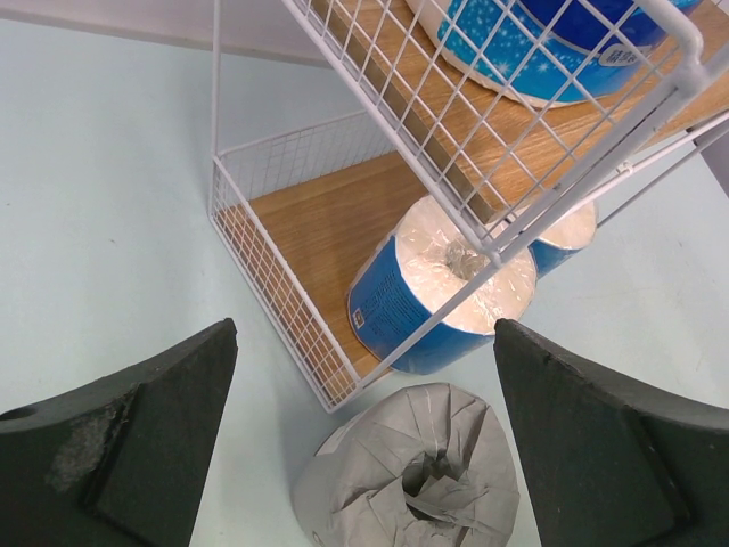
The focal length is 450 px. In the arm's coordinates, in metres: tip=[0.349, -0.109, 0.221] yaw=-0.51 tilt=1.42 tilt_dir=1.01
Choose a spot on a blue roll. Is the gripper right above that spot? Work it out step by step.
Blue roll: pixel (424, 262)
Going straight down, the gripper lands at: (276, 440)
Offset right in the image ≈ 0.072 m
Offset up in the image ≈ 0.097 m
Image right, in the arm's axes = (cos(yaw), sin(yaw)) = (cos(-0.51), sin(-0.51)) = (0.873, -0.488)
Image up, in the arm's axes = (-sin(yaw), cos(yaw)) = (0.488, 0.873)
Move = offset right × image right + offset up × image up = 0.072 × (0.873, -0.488) + 0.097 × (0.488, 0.873) = (0.110, 0.050) m
New position = tip + move = (0.349, -0.109) + (0.110, 0.050) = (0.459, -0.059) m
Length of the move = √(0.110² + 0.050²) = 0.121 m
Lined up (within 0.02 m)? 0.121 ≥ 0.02, so no
